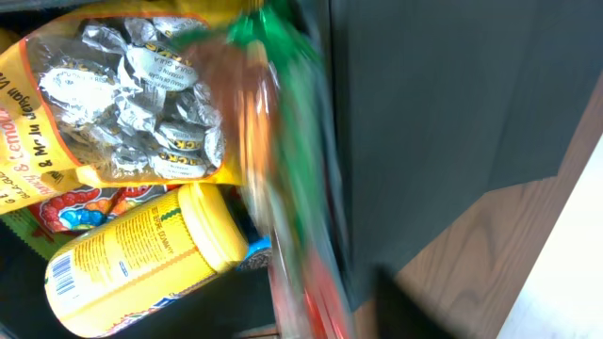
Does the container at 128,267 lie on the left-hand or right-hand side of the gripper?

left

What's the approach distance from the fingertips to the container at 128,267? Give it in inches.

about 1.5 inches

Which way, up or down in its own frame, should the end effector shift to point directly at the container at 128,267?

down

